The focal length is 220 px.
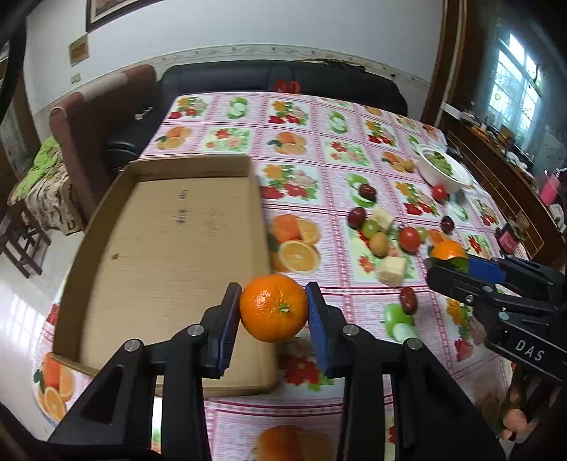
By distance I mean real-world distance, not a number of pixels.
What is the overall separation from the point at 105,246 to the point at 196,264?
13.5 cm

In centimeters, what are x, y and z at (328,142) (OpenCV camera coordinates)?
(12.1, -19.5, 43.6)

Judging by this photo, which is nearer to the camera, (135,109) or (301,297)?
(301,297)

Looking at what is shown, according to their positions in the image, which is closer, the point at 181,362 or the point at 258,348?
the point at 181,362

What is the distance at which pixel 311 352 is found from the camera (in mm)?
175

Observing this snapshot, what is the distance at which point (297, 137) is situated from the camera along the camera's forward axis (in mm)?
433

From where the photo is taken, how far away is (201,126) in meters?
0.430

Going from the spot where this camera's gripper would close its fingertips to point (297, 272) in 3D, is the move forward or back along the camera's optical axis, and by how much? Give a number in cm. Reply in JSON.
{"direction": "forward", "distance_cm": 10.2}

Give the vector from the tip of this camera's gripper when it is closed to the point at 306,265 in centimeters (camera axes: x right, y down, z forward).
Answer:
(3.7, 0.1, 10.9)

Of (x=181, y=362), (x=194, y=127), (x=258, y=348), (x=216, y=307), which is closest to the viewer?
(x=181, y=362)

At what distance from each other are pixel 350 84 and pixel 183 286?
1.602 meters

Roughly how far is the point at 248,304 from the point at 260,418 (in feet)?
0.390

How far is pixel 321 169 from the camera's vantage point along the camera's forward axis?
368mm

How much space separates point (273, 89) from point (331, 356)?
1.493m

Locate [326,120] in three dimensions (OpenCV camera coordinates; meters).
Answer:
(0.132, -0.274, 0.474)

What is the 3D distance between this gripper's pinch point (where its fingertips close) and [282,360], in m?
0.087

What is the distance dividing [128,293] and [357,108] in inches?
25.69

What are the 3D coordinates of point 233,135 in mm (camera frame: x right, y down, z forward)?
(-82, -201, 418)

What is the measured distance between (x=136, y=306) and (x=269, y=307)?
162 millimetres

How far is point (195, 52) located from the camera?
119.1 cm

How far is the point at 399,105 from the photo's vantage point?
123.9 centimetres

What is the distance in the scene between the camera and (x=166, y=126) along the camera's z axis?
0.425 meters

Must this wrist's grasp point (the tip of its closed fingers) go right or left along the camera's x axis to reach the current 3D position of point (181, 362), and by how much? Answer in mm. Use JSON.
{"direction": "left", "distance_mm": 31}

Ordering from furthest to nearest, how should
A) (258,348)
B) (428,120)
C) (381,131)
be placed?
(428,120)
(381,131)
(258,348)

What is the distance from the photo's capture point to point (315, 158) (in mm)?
388

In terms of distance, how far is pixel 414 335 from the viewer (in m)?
0.180
